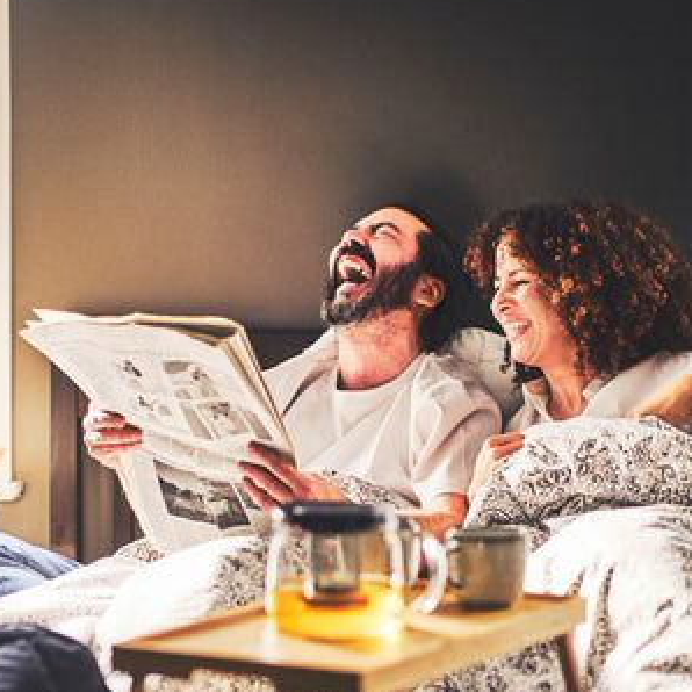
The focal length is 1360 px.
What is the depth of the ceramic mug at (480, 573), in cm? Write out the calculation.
Endpoints: (486, 526), (486, 611)
Real size: about 8.3 cm
Size in pixels = 611 - 526 = 85 px
Distance = focal length * real size / size in pixels = 1360 * 8.3 / 85 = 132.8 cm
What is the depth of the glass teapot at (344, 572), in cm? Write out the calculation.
Endpoints: (265, 572), (446, 572)
Real size: about 15.8 cm
Size in pixels = 446 - 265 = 181 px
Distance = focal length * real size / size in pixels = 1360 * 15.8 / 181 = 118.7 cm
